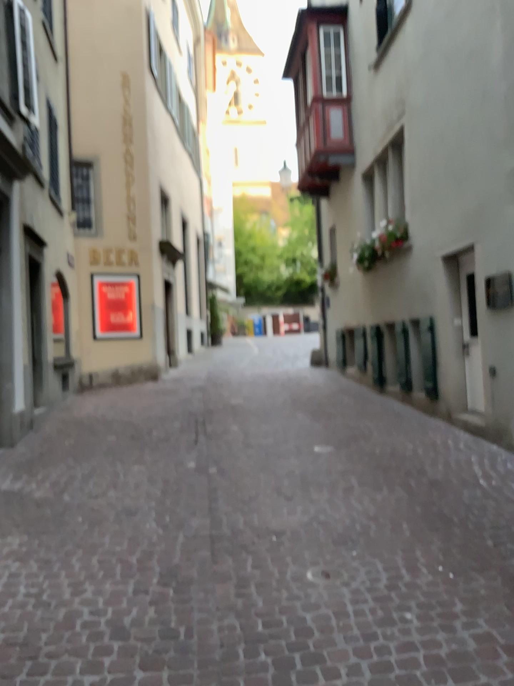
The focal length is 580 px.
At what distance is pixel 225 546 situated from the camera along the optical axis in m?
3.50

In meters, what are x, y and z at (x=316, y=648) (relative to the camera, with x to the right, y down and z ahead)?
(0.24, 1.29, 2.43)

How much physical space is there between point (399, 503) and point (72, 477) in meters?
2.65

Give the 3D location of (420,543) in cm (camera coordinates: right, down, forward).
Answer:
(95, 119, 338)

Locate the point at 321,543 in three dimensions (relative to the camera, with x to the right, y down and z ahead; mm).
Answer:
(380, 1218, 3471)

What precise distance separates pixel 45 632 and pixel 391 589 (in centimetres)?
163

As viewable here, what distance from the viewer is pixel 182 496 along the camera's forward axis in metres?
4.43

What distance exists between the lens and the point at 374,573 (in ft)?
9.98

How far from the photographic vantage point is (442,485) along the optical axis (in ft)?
14.2

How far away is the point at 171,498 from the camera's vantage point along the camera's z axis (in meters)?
4.37

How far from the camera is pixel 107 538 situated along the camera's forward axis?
363 cm

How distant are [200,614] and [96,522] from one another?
1412mm

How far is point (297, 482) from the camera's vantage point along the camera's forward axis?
4637 millimetres

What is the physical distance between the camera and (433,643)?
94.6 inches

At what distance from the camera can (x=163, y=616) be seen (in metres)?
2.73
